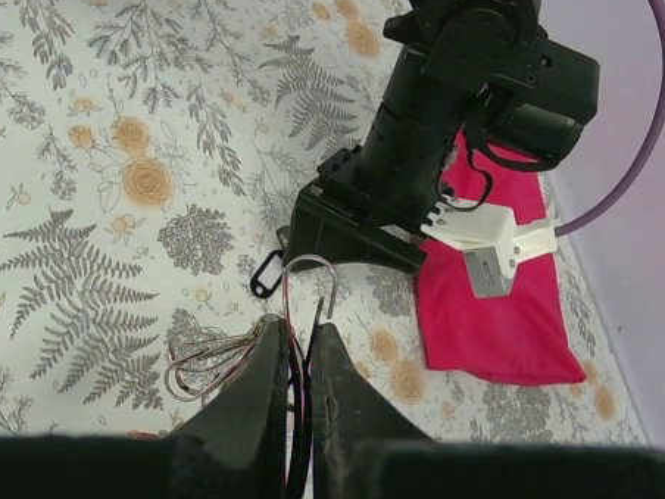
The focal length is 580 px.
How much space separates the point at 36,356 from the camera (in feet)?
1.194

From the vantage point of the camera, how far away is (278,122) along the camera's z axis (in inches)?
20.99

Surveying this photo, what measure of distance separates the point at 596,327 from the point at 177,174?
548mm

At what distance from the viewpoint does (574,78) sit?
1.114ft

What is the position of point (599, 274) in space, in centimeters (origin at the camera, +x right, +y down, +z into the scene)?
(34.5, 3.3, 75.6)

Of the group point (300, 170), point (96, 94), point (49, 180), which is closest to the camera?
point (49, 180)

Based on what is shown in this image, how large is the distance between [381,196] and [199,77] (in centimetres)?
21.2

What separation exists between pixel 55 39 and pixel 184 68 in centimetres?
10.4

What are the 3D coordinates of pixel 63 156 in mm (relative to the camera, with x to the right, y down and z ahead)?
(-196, -68, 412)

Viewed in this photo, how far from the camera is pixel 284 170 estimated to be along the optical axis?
1.713ft

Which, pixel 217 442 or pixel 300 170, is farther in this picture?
pixel 300 170

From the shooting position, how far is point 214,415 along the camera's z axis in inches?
3.36

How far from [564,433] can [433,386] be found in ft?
0.634

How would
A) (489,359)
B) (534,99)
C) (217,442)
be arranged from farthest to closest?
1. (489,359)
2. (534,99)
3. (217,442)

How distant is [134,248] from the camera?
1.384 feet

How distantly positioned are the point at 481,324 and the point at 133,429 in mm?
349

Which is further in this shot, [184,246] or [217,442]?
[184,246]

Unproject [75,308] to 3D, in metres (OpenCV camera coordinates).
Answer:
(-0.177, 0.040, 0.387)

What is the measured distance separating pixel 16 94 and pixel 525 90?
0.346 m

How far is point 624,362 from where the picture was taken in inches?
29.22

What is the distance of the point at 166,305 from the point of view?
0.423 m

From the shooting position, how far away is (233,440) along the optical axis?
0.242 ft

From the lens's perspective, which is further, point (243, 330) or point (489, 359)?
point (489, 359)
